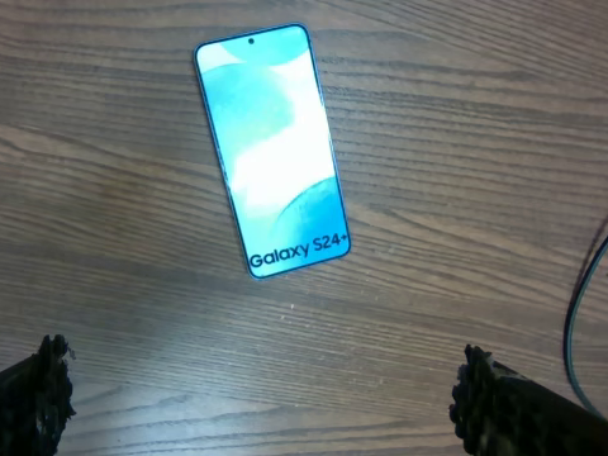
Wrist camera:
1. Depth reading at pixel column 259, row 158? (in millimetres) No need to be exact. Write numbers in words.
Two hundred seventy millimetres.
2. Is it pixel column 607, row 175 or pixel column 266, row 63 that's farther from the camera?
Pixel column 607, row 175.
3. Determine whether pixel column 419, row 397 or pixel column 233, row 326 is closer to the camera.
Pixel column 233, row 326.
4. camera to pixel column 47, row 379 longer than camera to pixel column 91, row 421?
No.
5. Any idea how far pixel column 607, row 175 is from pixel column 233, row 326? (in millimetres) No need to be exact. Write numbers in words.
Three hundred seventeen millimetres.
